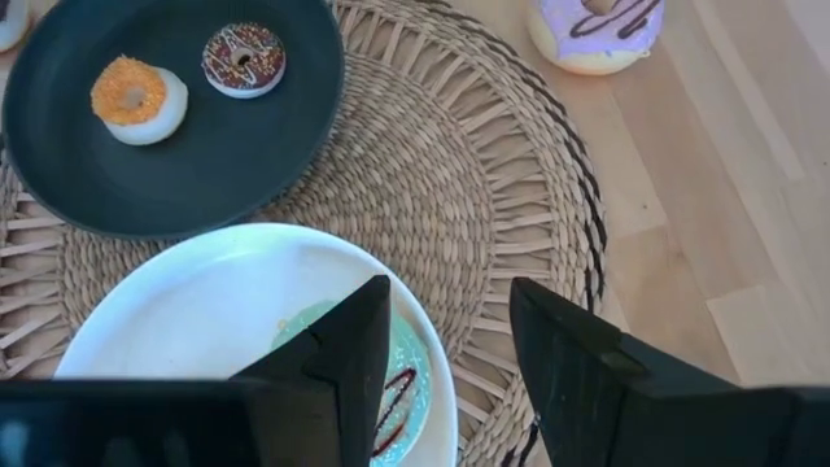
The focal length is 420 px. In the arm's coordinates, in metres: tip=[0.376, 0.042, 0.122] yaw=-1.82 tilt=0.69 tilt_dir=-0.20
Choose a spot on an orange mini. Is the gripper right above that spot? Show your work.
Orange mini: at (130, 94)
Where the gripper would land: (443, 340)
Offset right in the picture ≈ -0.174 m
Offset up in the picture ≈ 0.132 m
Picture right, in the arm's axes = (cos(yaw), sin(yaw)) = (cos(-1.82), sin(-1.82)) = (-0.247, -0.969)
Picture up, in the arm's axes = (-sin(yaw), cos(yaw)) = (0.969, -0.247)
Move = offset right * picture right + offset up * picture up = -0.174 * (-0.247, -0.969) + 0.132 * (0.969, -0.247) = (0.171, 0.136) m
Goal = tip + move = (0.376, 0.042) + (0.171, 0.136) = (0.547, 0.178) m
Distance to move = sqrt(0.171^2 + 0.136^2) = 0.218 m
Lined up (within 0.02 m)? 0.218 >= 0.02, so no
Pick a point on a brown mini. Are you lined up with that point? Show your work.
Brown mini: at (243, 59)
Where the gripper would land: (443, 340)
Offset right in the picture ≈ -0.118 m
Offset up in the picture ≈ 0.162 m
Picture right, in the arm's axes = (cos(yaw), sin(yaw)) = (cos(-1.82), sin(-1.82)) = (-0.247, -0.969)
Picture up, in the arm's axes = (-sin(yaw), cos(yaw)) = (0.969, -0.247)
Move = offset right * picture right + offset up * picture up = -0.118 * (-0.247, -0.969) + 0.162 * (0.969, -0.247) = (0.186, 0.074) m
Goal = tip + move = (0.376, 0.042) + (0.186, 0.074) = (0.562, 0.116) m
Distance to move = sqrt(0.186^2 + 0.074^2) = 0.200 m
Lined up (within 0.02 m)? 0.200 >= 0.02, so no
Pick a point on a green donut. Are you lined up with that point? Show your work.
Green donut: at (405, 379)
Where the gripper would land: (443, 340)
Offset right in the picture ≈ -0.019 m
Offset up in the picture ≈ -0.019 m
Picture right, in the arm's axes = (cos(yaw), sin(yaw)) = (cos(-1.82), sin(-1.82)) = (-0.247, -0.969)
Picture up, in the arm's axes = (-sin(yaw), cos(yaw)) = (0.969, -0.247)
Move = offset right * picture right + offset up * picture up = -0.019 * (-0.247, -0.969) + (-0.019) * (0.969, -0.247) = (-0.014, 0.023) m
Goal = tip + move = (0.376, 0.042) + (-0.014, 0.023) = (0.362, 0.065) m
Distance to move = sqrt((-0.014)^2 + 0.023^2) = 0.027 m
Lined up (within 0.02 m)? 0.027 >= 0.02, so no
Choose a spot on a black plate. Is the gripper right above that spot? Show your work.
Black plate: at (169, 182)
Where the gripper would land: (443, 340)
Offset right in the picture ≈ -0.159 m
Offset up in the picture ≈ 0.090 m
Picture right, in the arm's axes = (cos(yaw), sin(yaw)) = (cos(-1.82), sin(-1.82)) = (-0.247, -0.969)
Picture up, in the arm's axes = (-sin(yaw), cos(yaw)) = (0.969, -0.247)
Move = offset right * picture right + offset up * picture up = -0.159 * (-0.247, -0.969) + 0.090 * (0.969, -0.247) = (0.126, 0.132) m
Goal = tip + move = (0.376, 0.042) + (0.126, 0.132) = (0.502, 0.174) m
Distance to move = sqrt(0.126^2 + 0.132^2) = 0.182 m
Lined up (within 0.02 m)? 0.182 >= 0.02, so no
